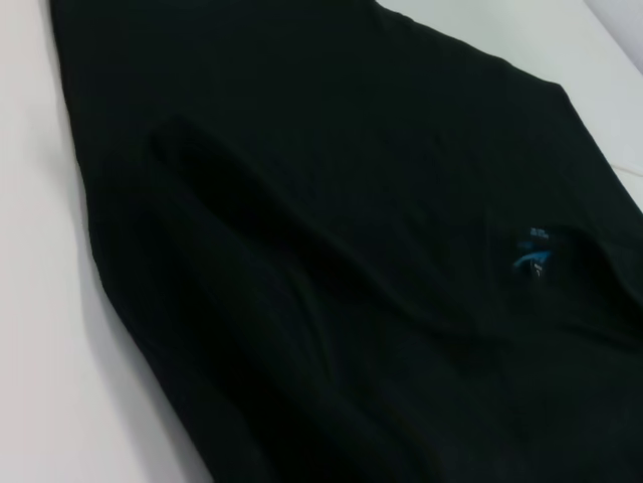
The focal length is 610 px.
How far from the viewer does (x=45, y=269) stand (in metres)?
0.200

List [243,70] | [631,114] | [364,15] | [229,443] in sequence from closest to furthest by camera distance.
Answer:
[229,443]
[243,70]
[364,15]
[631,114]

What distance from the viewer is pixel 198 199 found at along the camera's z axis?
24.9 centimetres

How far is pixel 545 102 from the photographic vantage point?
576 millimetres

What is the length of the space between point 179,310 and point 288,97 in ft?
0.556

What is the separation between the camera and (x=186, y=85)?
29.7 centimetres

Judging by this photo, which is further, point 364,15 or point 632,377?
point 364,15

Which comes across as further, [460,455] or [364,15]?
[364,15]

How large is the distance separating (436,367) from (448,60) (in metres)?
0.315

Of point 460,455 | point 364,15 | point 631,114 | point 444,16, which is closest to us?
point 460,455

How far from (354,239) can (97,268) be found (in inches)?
4.99

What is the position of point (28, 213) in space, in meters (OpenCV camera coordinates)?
(-0.096, -0.010, 0.208)

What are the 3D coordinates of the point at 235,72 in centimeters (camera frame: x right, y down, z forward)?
(-4.2, -9.2, 32.8)

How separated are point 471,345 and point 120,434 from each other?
7.00 inches

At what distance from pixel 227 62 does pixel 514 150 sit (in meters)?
0.249

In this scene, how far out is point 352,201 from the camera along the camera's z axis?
0.317m

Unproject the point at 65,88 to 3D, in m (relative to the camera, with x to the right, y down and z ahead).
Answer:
(-0.101, -0.064, 0.251)

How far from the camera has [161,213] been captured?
0.231m

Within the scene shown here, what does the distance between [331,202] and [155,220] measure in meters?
0.103

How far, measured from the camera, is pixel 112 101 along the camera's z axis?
0.261 meters

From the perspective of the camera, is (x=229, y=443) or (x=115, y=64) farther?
(x=115, y=64)

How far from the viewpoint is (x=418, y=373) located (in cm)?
26.4

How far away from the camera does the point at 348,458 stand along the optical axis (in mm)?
213
